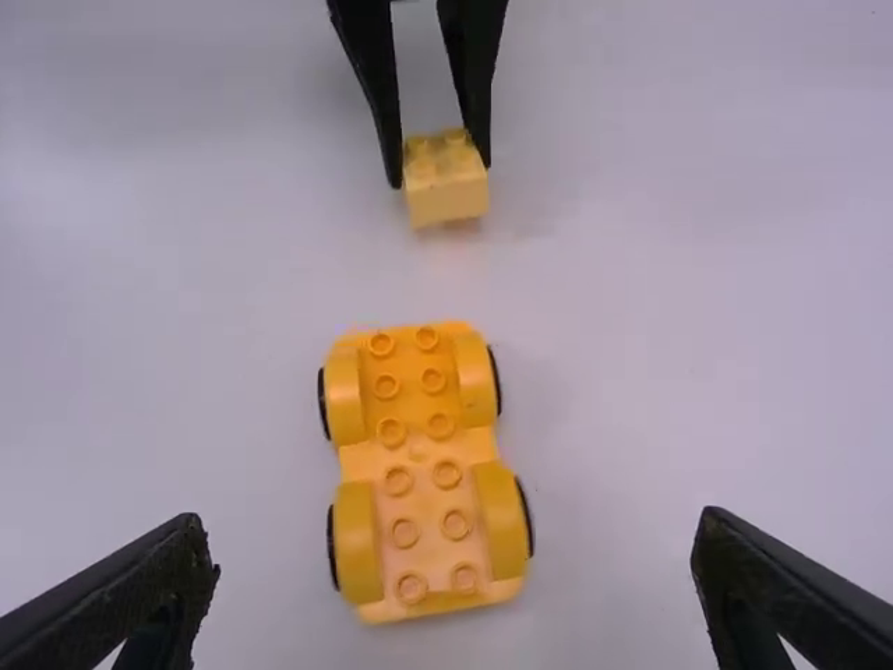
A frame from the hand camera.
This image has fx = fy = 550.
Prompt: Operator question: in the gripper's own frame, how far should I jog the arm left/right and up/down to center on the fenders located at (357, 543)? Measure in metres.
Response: The gripper should go 0.026 meters to the left and 0.043 meters down.

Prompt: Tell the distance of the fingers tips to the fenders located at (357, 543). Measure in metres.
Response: I'd put it at 0.064 meters.

